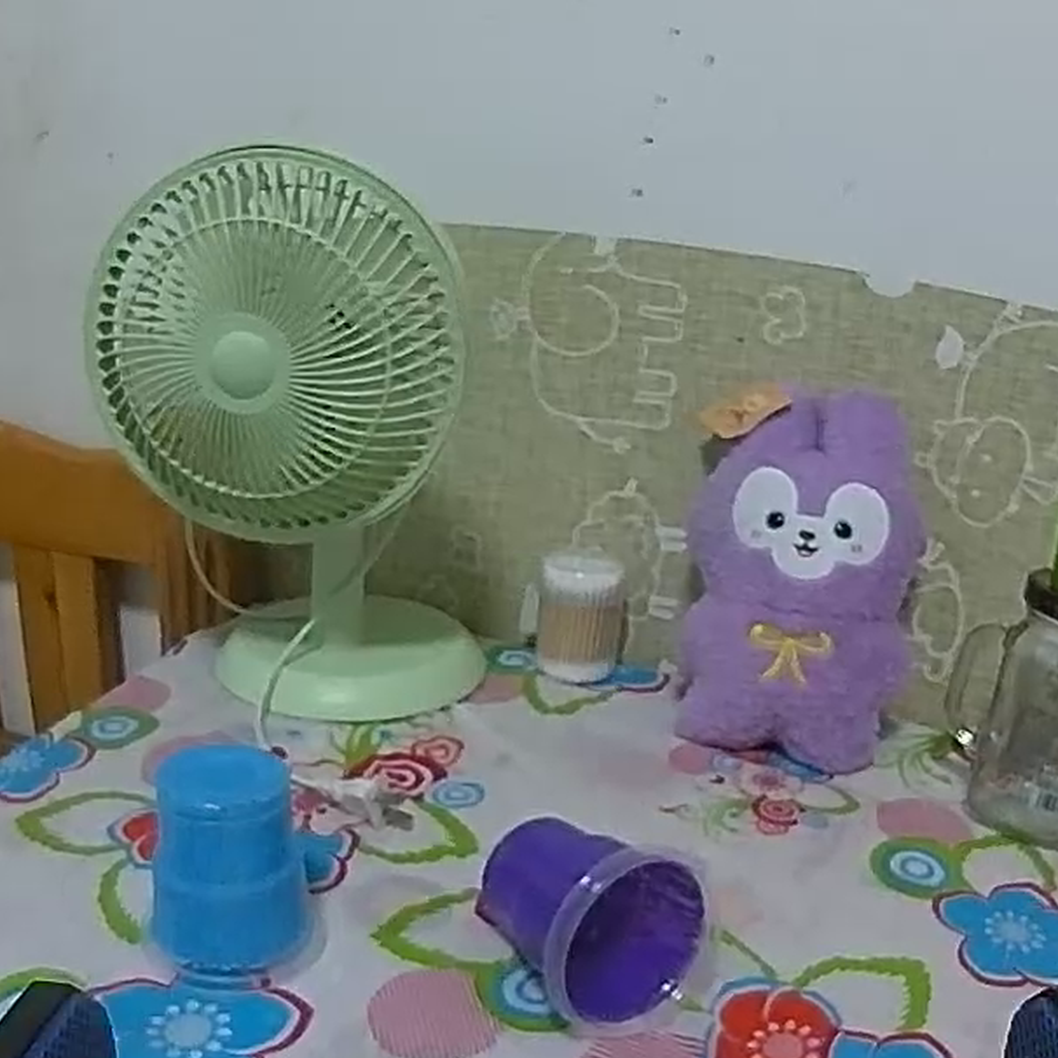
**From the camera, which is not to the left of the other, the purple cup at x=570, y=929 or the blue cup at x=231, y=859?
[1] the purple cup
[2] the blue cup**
1

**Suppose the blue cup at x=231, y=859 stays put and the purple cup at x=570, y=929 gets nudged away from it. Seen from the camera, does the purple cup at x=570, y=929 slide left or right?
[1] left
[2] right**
2

